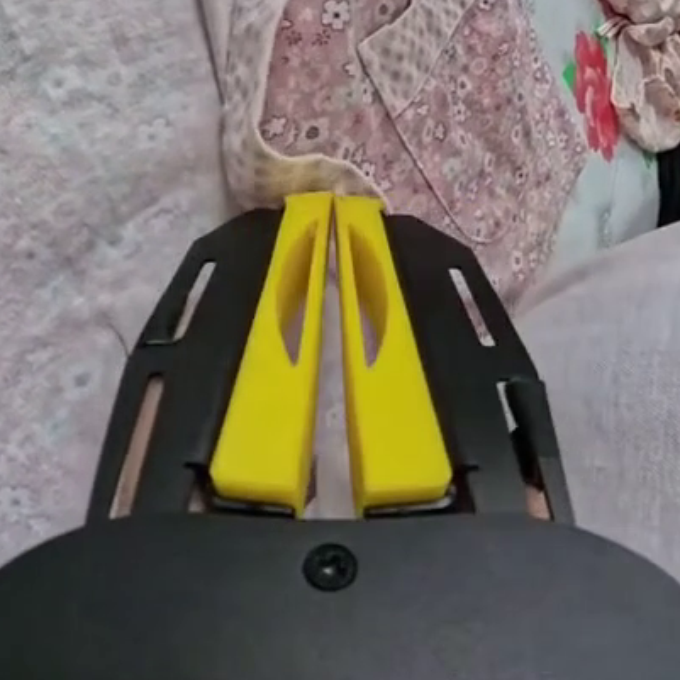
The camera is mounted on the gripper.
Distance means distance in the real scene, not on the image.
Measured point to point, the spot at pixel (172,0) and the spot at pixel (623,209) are 49.1cm apart.
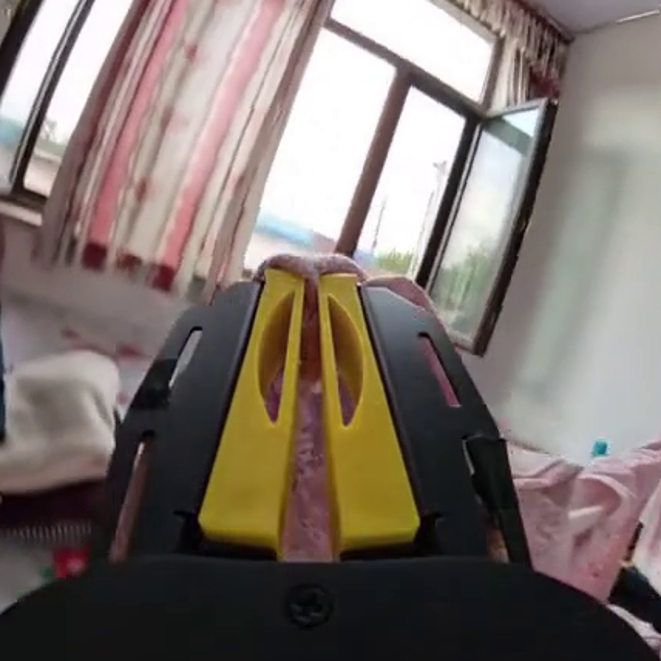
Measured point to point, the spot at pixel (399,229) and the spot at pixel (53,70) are 222.9cm apart.
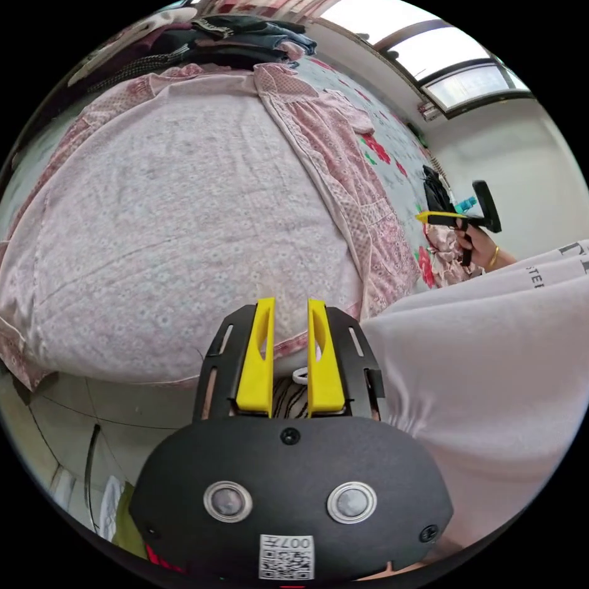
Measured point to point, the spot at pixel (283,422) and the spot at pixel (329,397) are 2.2cm apart.
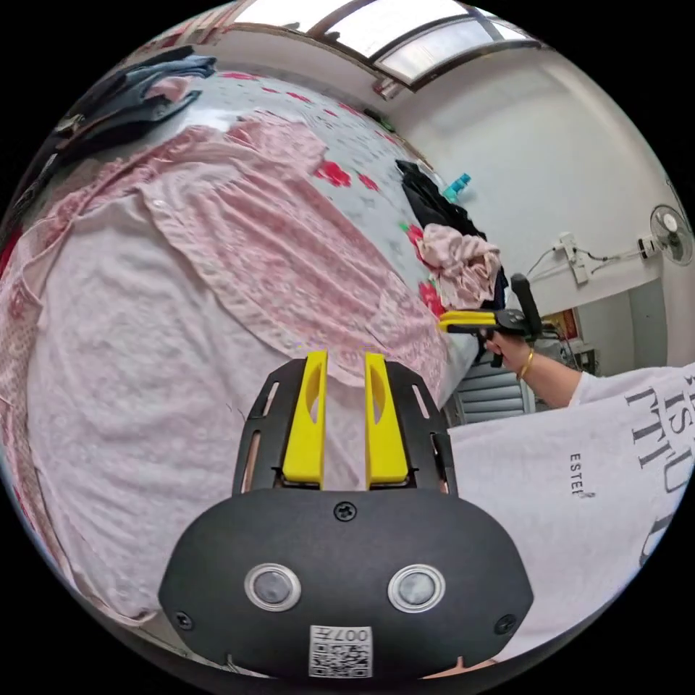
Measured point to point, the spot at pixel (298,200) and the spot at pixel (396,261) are 24.0cm apart.
